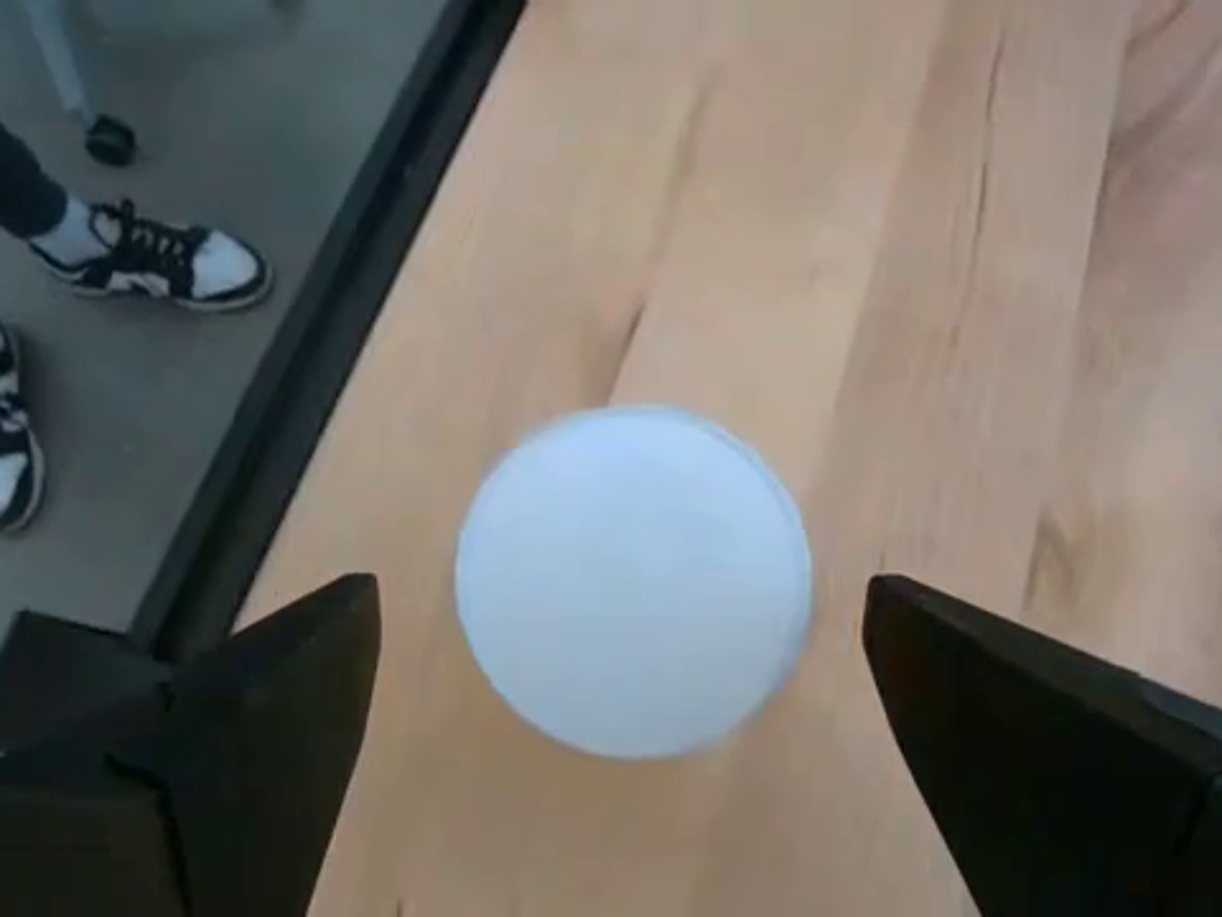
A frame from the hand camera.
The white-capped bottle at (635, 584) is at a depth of 10.2 centimeters.
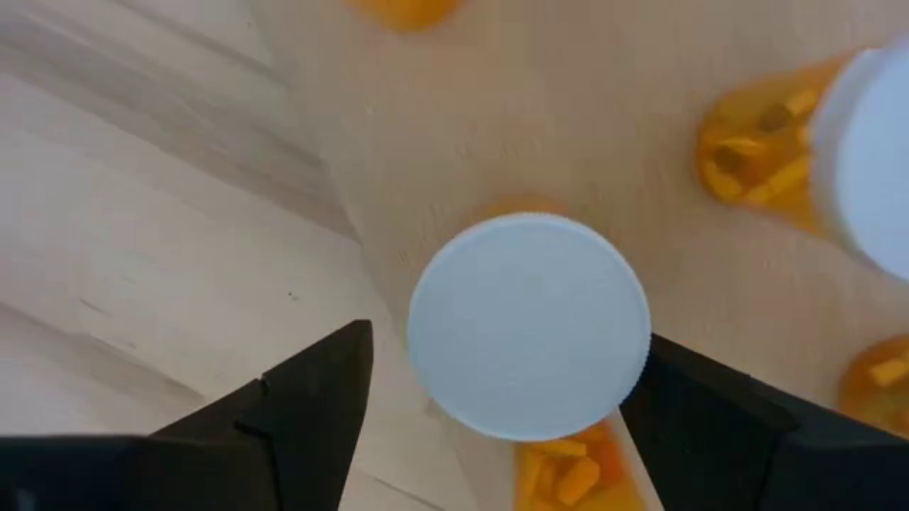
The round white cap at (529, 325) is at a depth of 8.0 centimeters.
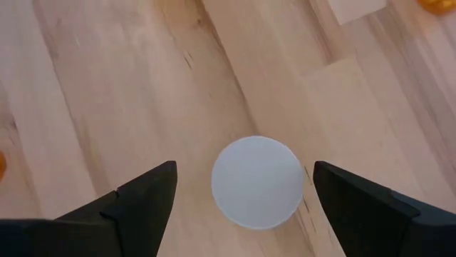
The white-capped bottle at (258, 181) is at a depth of 11.0 centimeters.
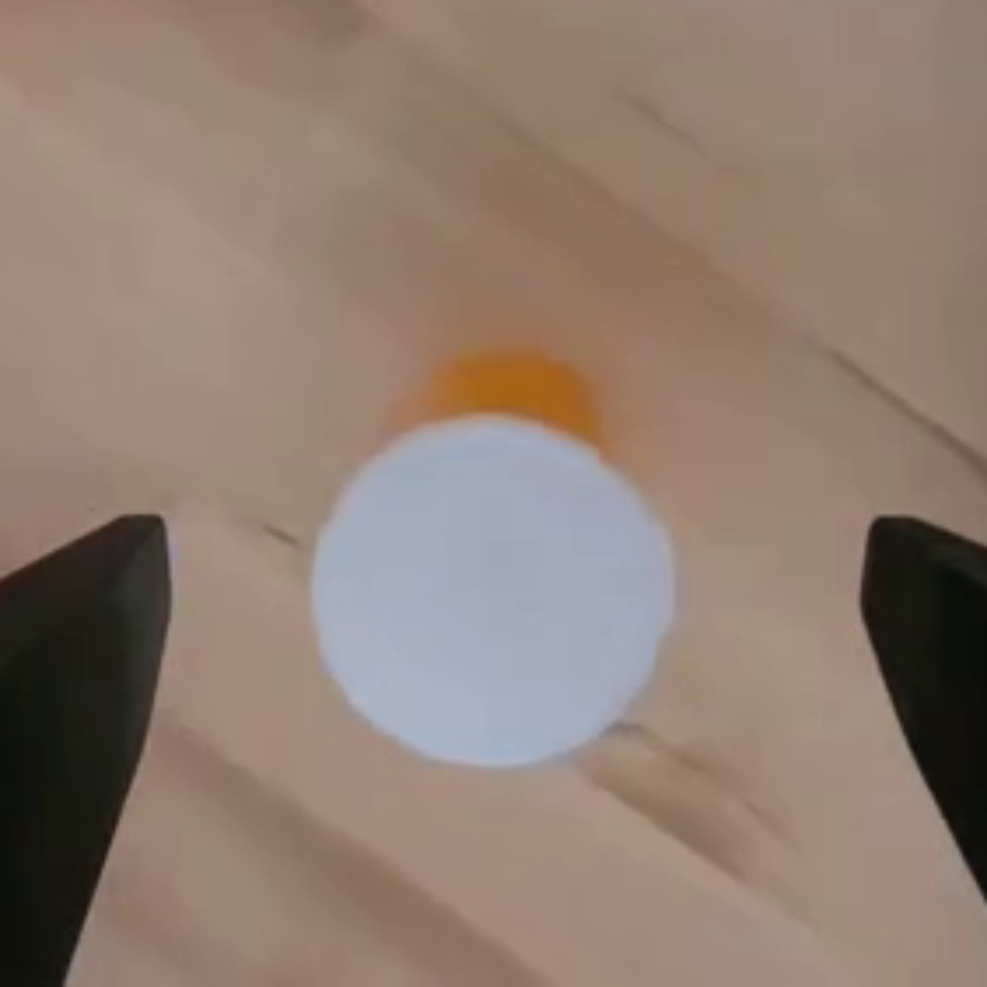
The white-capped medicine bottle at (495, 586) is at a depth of 13.9 centimeters.
